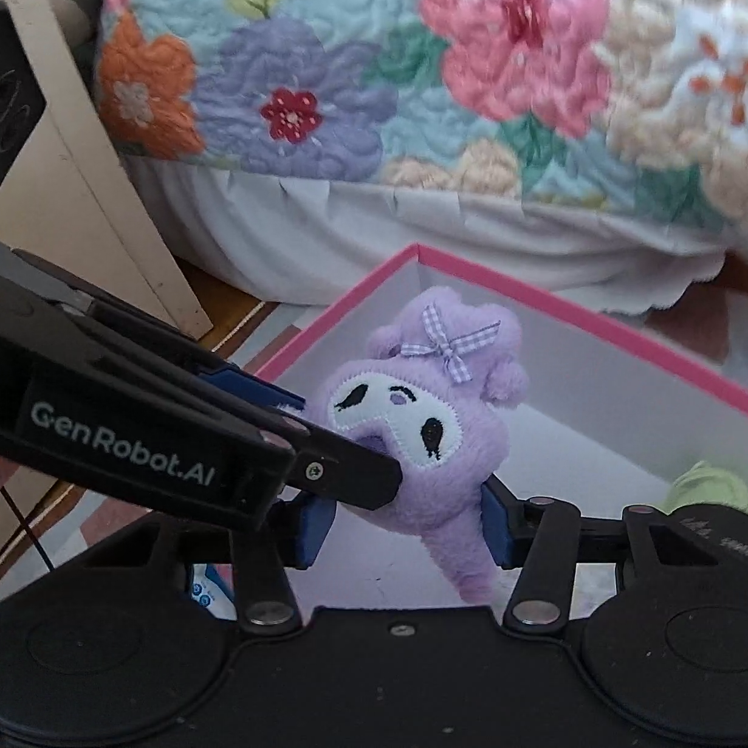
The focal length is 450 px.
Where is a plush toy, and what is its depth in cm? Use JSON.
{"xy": [418, 400], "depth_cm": 14.0}
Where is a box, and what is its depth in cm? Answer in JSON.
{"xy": [617, 414], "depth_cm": 24.4}
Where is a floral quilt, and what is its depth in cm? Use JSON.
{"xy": [719, 96], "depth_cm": 11.9}
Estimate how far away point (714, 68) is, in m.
0.11
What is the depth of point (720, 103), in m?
0.12
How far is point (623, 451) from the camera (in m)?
0.26
